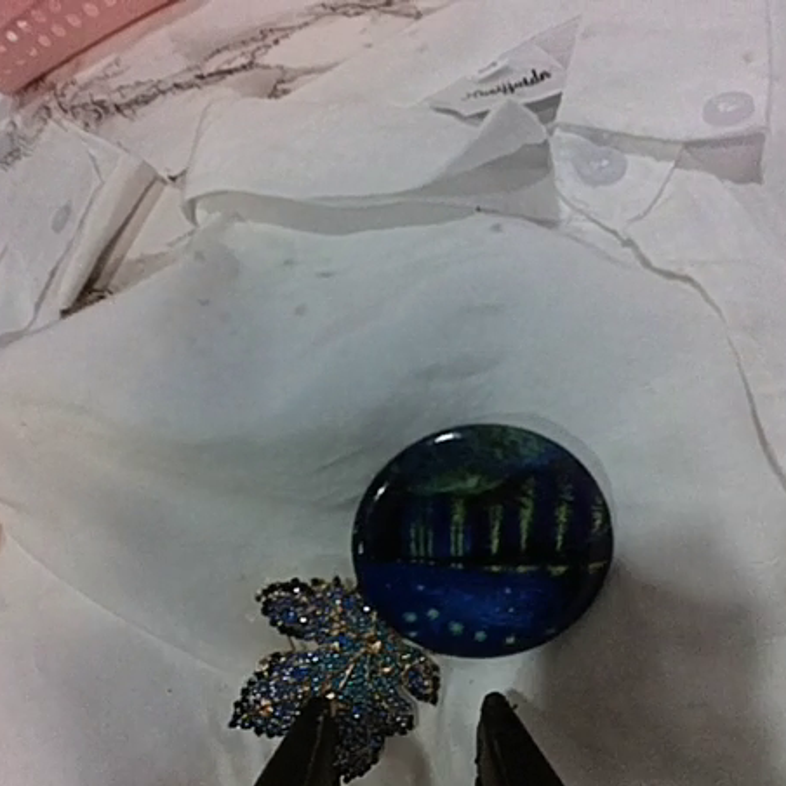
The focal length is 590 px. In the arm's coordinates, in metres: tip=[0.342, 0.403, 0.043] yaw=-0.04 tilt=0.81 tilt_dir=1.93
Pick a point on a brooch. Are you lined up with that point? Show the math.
Brooch: pixel (353, 661)
Going straight down, the gripper lands at: (426, 709)
Error right in the picture ≈ -0.013 m
Error up in the picture ≈ 0.009 m
Picture right, in the arm's axes = (cos(yaw), sin(yaw)) = (cos(-0.04), sin(-0.04)) = (0.999, -0.040)
Picture up, in the arm's axes = (-sin(yaw), cos(yaw)) = (0.040, 0.999)
Move = error right × picture right + error up × picture up = -0.013 × (0.999, -0.040) + 0.009 × (0.040, 0.999) = (-0.013, 0.010) m
Target = tip + move = (0.342, 0.403) + (-0.013, 0.010) = (0.329, 0.413) m
Distance to move = √((-0.013)² + 0.010²) = 0.016 m
Lined up (within 0.02 m)? 0.016 < 0.02, so yes
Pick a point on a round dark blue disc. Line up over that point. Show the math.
Round dark blue disc: pixel (482, 531)
Going straight down, the gripper lands at: (426, 709)
Error right in the picture ≈ 0.014 m
Error up in the picture ≈ 0.033 m
Picture right, in the arm's axes = (cos(yaw), sin(yaw)) = (cos(-0.04), sin(-0.04)) = (0.999, -0.040)
Picture up, in the arm's axes = (-sin(yaw), cos(yaw)) = (0.040, 0.999)
Move = error right × picture right + error up × picture up = 0.014 × (0.999, -0.040) + 0.033 × (0.040, 0.999) = (0.015, 0.032) m
Target = tip + move = (0.342, 0.403) + (0.015, 0.032) = (0.357, 0.435) m
Distance to move = √(0.015² + 0.032²) = 0.035 m
Lined up already (within 0.02 m)? 0.035 ≥ 0.02, so no
